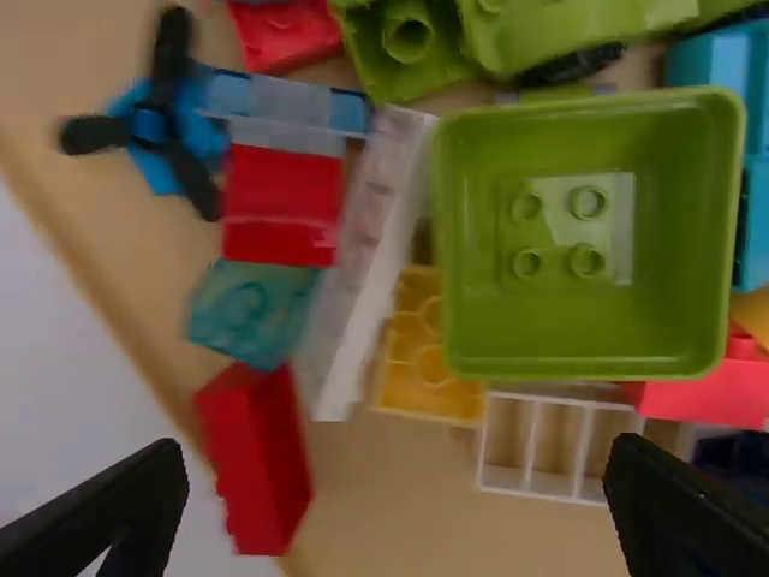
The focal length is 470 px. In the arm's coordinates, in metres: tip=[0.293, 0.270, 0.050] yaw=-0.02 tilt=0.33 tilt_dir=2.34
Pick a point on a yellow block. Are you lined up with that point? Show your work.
Yellow block: at (421, 373)
Where the gripper would land: (433, 374)
Error right in the image ≈ -0.004 m
Error up in the image ≈ 0.000 m
Image right, in the arm's axes = (cos(yaw), sin(yaw)) = (cos(-0.02), sin(-0.02)) = (1.000, -0.020)
Image up, in the arm's axes = (-sin(yaw), cos(yaw)) = (0.020, 1.000)
Move = error right × image right + error up × image up = -0.004 × (1.000, -0.020) + 0.000 × (0.020, 1.000) = (-0.004, 0.000) m
Target = tip + move = (0.293, 0.270) + (-0.004, 0.000) = (0.289, 0.270) m
Length of the move = √((-0.004)² + 0.000²) = 0.004 m
Lined up (within 0.02 m)? 0.004 < 0.02, so yes
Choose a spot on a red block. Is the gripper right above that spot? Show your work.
Red block: at (258, 463)
Where the gripper would land: (433, 374)
Error right in the image ≈ -0.058 m
Error up in the image ≈ -0.036 m
Image right, in the arm's axes = (cos(yaw), sin(yaw)) = (cos(-0.02), sin(-0.02)) = (1.000, -0.020)
Image up, in the arm's axes = (-sin(yaw), cos(yaw)) = (0.020, 1.000)
Move = error right × image right + error up × image up = -0.058 × (1.000, -0.020) + (-0.036) × (0.020, 1.000) = (-0.059, -0.035) m
Target = tip + move = (0.293, 0.270) + (-0.059, -0.035) = (0.234, 0.235) m
Length of the move = √((-0.059)² + (-0.035)²) = 0.069 m
Lined up (within 0.02 m)? 0.069 ≥ 0.02, so no
